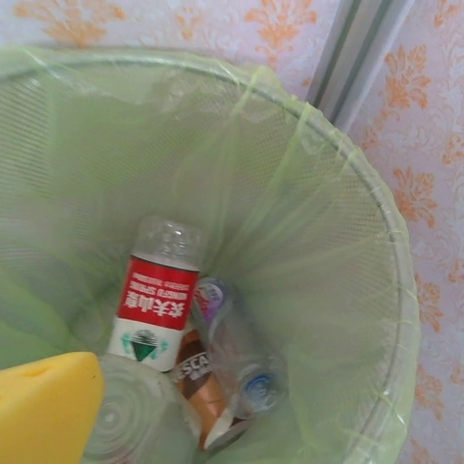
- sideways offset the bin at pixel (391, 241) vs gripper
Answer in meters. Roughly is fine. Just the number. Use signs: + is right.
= 0.05
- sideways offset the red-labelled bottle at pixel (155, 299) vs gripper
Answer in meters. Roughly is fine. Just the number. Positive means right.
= -0.11
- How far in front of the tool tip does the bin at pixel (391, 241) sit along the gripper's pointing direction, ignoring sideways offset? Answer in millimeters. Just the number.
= 113
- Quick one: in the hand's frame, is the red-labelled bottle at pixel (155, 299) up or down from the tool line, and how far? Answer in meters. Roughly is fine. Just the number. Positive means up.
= -0.12
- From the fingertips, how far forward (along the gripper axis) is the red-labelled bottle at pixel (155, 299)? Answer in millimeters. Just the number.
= 187
